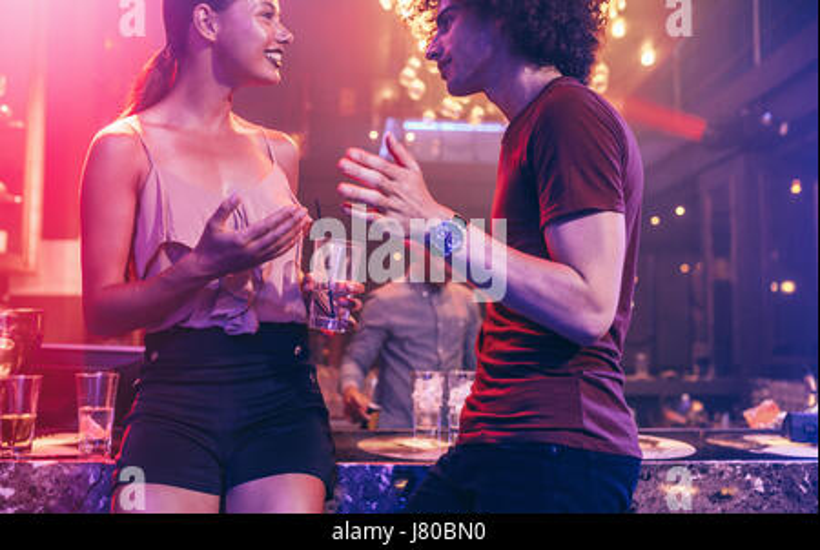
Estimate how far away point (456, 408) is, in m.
1.79
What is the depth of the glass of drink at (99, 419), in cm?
152.3
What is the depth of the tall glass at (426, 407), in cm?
182.3
